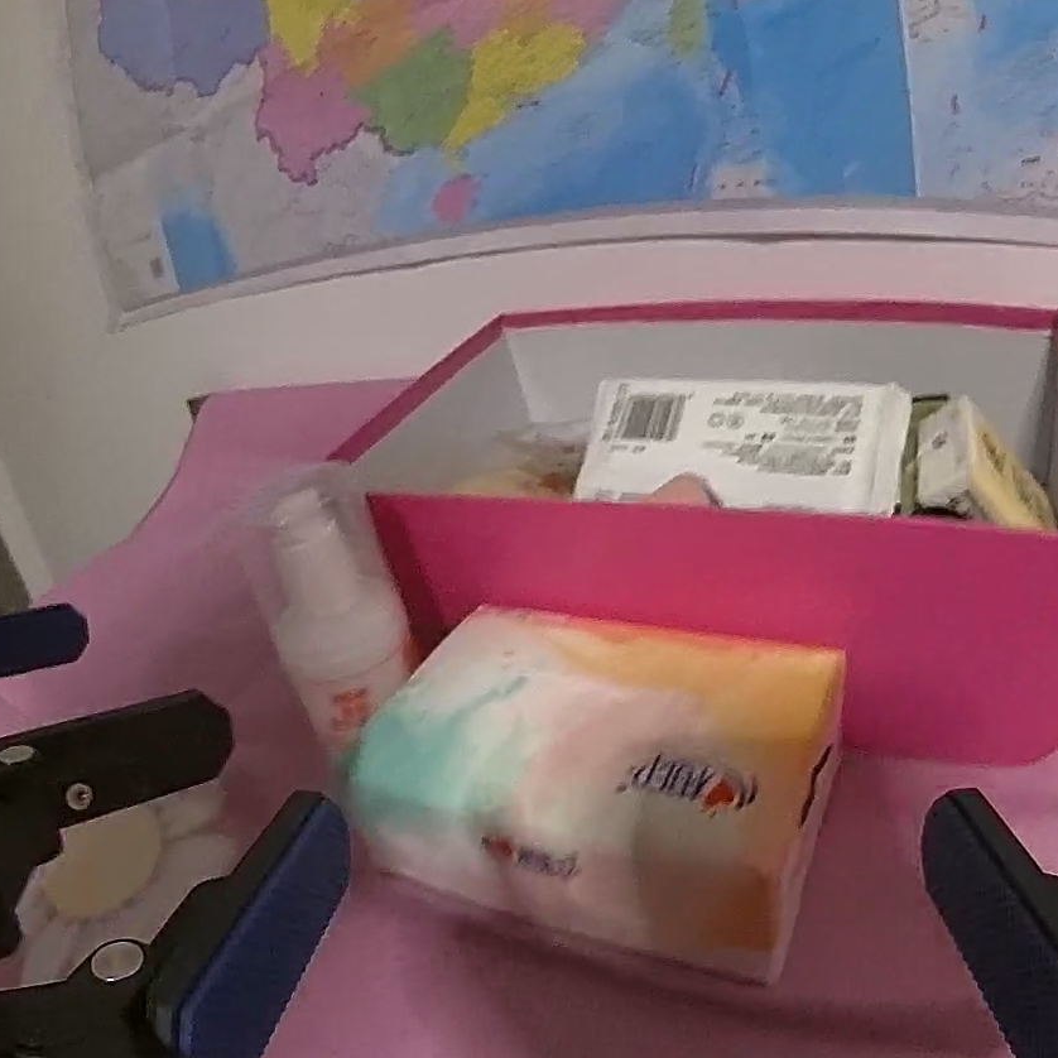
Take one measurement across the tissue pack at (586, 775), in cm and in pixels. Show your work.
Physical size ~ 9.5 cm
Endpoints: (553, 940), (617, 623)
Apparent size = sqrt((617 - 553)**2 + (940 - 623)**2) = 323 px
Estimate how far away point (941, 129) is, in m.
0.297
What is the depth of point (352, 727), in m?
0.235
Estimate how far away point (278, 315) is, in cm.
54.8
